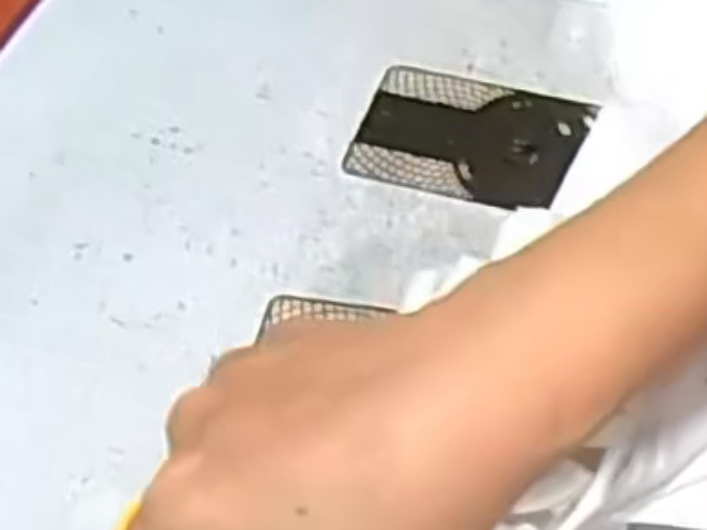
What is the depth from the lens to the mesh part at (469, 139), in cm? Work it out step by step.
Edges: (362, 118), (574, 163)
Physical size parallel to the image plane ≈ 7.1 cm
Size in the image = √((574 − 362)² + (163 − 118)²) = 217 px
Focal length ≈ 1150 px
Distance from the camera = focal length × physical size ÷ size in the image = 1150 × 7.1 ÷ 217 = 37.6 cm
